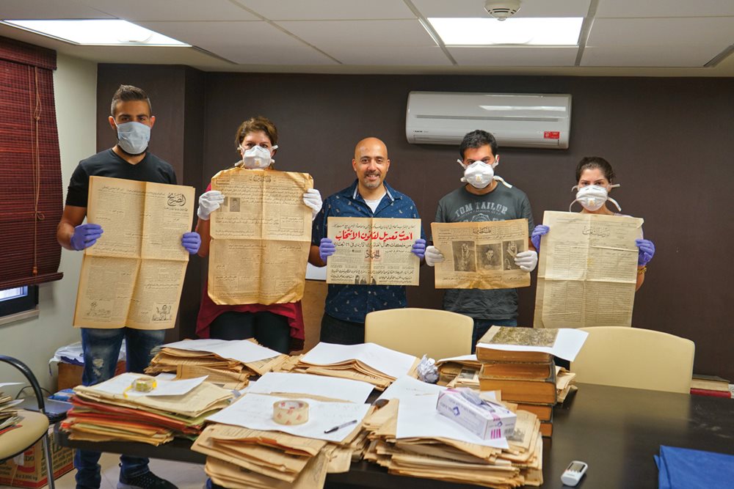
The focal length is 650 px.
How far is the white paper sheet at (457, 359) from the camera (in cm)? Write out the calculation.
Edges: (436, 362), (477, 358)
True span ~ 13.6 cm
Span in pixels = sqrt((477 - 436)**2 + (362 - 358)**2) = 41 px
Depth = focal length * true span / span in pixels = 650 * 13.6 / 41 = 215.6 cm
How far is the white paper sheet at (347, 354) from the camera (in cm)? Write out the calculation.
Edges: (311, 348), (413, 366)
True span ~ 35.7 cm
Span in pixels = sqrt((413 - 311)**2 + (366 - 348)**2) = 104 px
Depth = focal length * true span / span in pixels = 650 * 35.7 / 104 = 223.1 cm
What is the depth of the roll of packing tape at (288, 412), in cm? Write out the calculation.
Edges: (272, 412), (308, 412)
True span ~ 9.1 cm
Span in pixels = 308 - 272 = 36 px
Depth = focal length * true span / span in pixels = 650 * 9.1 / 36 = 164.3 cm
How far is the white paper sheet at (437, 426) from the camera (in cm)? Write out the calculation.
Edges: (395, 430), (507, 441)
True span ~ 27.7 cm
Span in pixels = sqrt((507 - 395)**2 + (441 - 430)**2) = 113 px
Depth = focal length * true span / span in pixels = 650 * 27.7 / 113 = 159.3 cm
